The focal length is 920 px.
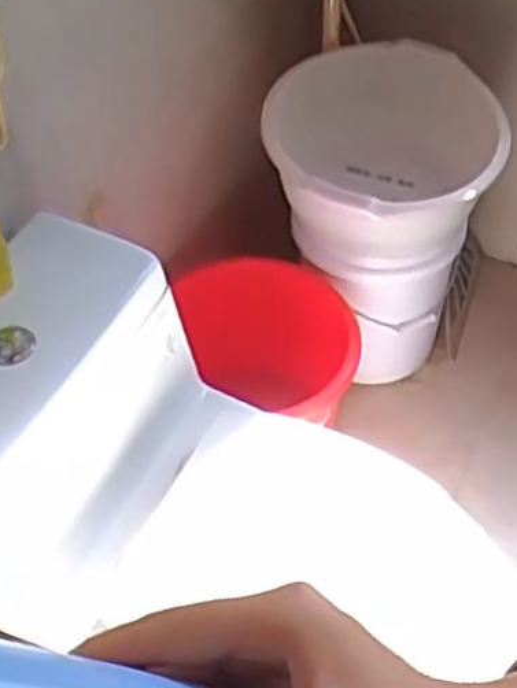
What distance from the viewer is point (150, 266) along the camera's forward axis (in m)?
1.218

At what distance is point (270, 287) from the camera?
1687mm

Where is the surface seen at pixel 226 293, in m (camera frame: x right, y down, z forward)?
(-0.055, -0.087, 1.709)

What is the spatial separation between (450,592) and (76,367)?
0.770m

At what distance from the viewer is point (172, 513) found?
1.340 meters

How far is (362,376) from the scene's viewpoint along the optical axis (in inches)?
73.22

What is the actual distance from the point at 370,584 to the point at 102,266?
2.280 ft

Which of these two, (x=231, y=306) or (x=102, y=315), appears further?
(x=231, y=306)

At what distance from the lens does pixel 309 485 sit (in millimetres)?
1416

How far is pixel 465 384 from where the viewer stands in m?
1.968

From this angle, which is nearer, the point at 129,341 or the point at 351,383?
the point at 129,341

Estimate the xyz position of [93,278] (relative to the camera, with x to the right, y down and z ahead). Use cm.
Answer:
(-20.5, -7.8, 120.4)

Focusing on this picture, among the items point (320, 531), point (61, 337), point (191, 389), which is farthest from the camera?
point (320, 531)

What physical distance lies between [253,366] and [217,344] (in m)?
0.091

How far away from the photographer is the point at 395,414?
1825mm

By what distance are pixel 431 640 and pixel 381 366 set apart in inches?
22.61

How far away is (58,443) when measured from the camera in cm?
113.9

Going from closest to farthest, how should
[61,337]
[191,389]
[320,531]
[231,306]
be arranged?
[61,337], [191,389], [320,531], [231,306]

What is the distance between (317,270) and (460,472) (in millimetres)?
489

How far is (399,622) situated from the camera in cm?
151.9

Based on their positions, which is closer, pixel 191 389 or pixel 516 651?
pixel 191 389

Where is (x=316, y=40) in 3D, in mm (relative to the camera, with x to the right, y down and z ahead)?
(111, -554, 1786)

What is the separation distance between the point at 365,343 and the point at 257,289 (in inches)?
9.57
